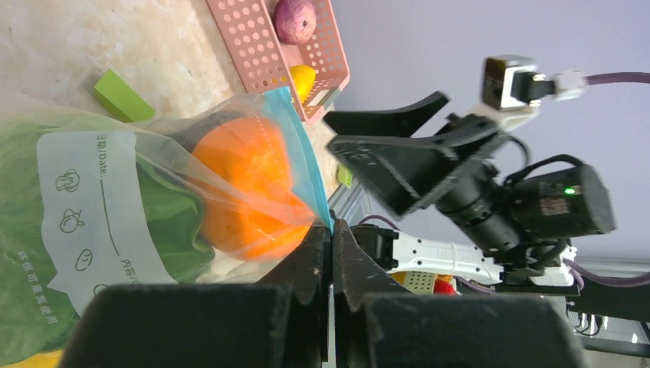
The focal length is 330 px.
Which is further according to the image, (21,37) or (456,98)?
(456,98)

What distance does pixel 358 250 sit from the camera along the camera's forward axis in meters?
0.107

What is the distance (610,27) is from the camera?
21.84 inches

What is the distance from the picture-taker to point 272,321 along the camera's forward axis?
32mm

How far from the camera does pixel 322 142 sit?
2.254 feet

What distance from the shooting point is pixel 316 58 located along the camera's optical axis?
0.610 metres

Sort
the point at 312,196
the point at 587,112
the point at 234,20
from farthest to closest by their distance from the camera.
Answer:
the point at 587,112 > the point at 234,20 > the point at 312,196

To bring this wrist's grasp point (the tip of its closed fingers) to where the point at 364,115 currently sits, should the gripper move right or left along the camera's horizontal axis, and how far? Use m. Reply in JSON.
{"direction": "right", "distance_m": 0.033}

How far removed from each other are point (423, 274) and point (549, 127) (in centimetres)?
46.6

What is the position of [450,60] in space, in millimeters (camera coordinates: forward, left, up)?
(673, -245, 253)

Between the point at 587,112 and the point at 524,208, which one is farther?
the point at 587,112

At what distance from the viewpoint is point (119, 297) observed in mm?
33

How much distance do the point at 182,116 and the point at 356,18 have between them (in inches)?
18.96

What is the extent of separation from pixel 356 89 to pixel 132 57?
0.529 meters

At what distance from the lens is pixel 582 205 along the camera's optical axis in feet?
0.800

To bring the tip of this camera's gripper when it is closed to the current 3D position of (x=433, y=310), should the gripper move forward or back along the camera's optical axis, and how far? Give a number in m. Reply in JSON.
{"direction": "back", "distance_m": 0.116}

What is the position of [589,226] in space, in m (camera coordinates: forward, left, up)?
(0.244, -0.193, -0.032)

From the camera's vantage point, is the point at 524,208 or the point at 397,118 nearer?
the point at 524,208

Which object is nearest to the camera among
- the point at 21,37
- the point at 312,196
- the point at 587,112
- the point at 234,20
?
the point at 312,196

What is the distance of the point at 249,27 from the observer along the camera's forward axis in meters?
0.415

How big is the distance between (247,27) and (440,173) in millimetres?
314

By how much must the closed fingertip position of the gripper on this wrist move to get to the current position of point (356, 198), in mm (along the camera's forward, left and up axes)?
(679, -64, -18)

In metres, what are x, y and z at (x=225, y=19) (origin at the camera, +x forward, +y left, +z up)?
(0.421, 0.134, 0.211)

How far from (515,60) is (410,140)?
10.9 centimetres

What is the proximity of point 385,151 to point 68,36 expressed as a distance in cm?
28.2

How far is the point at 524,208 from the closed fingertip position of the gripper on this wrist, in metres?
0.208

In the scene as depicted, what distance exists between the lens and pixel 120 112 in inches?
11.81
